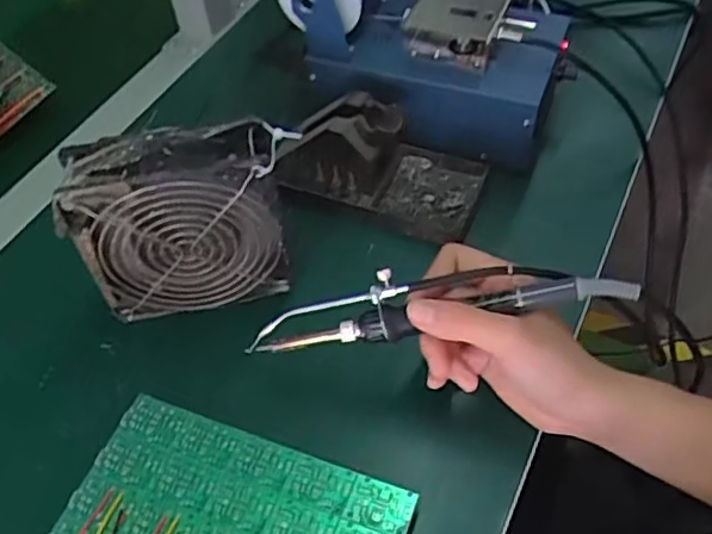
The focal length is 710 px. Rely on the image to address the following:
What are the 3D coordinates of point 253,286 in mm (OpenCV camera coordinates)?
(-68, 13, 466)

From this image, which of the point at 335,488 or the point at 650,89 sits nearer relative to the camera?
the point at 335,488

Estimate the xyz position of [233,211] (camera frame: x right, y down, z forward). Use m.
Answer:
(-0.072, -0.032, 0.412)

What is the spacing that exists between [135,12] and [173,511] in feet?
1.804

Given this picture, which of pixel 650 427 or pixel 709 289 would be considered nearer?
pixel 650 427

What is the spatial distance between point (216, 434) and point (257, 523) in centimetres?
5.8

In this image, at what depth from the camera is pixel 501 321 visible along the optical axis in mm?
370

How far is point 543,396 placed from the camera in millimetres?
372

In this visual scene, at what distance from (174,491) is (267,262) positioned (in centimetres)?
15.0

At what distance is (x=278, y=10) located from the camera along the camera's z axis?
548 mm

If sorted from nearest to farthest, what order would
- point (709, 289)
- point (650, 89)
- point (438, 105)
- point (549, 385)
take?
point (549, 385) → point (438, 105) → point (650, 89) → point (709, 289)

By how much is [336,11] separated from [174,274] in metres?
0.230

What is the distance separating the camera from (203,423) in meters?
0.409

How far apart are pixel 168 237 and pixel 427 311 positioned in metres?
0.161

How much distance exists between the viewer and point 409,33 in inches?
20.70

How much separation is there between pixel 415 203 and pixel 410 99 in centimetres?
7.8

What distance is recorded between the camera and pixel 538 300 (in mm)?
374

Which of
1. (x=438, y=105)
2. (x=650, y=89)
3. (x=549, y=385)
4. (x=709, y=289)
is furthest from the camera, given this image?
(x=709, y=289)

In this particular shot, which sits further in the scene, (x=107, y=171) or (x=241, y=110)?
(x=241, y=110)

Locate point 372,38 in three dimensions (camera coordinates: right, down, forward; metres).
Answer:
(0.013, -0.176, 0.543)

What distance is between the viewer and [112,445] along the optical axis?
40.3cm

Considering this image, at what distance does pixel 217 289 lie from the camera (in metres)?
0.462

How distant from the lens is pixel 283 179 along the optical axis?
0.518 m
